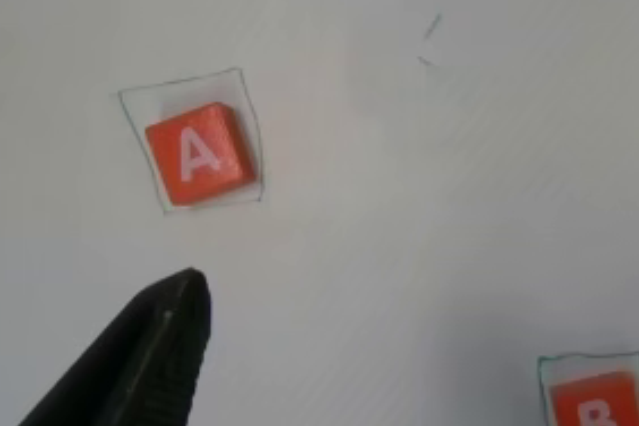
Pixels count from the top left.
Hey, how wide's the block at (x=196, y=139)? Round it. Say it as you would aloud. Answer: three centimetres
